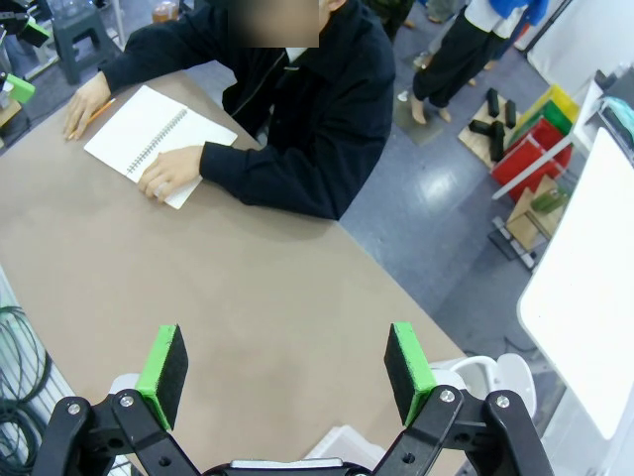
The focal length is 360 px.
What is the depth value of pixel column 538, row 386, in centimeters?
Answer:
169.0 centimeters
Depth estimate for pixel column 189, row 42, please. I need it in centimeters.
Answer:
70.5 centimeters
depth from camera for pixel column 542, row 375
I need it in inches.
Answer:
67.4 inches
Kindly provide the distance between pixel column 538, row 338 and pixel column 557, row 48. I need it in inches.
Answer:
136.8 inches
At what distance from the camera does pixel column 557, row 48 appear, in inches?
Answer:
104.3 inches
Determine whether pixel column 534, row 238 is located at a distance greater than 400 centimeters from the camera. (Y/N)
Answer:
N
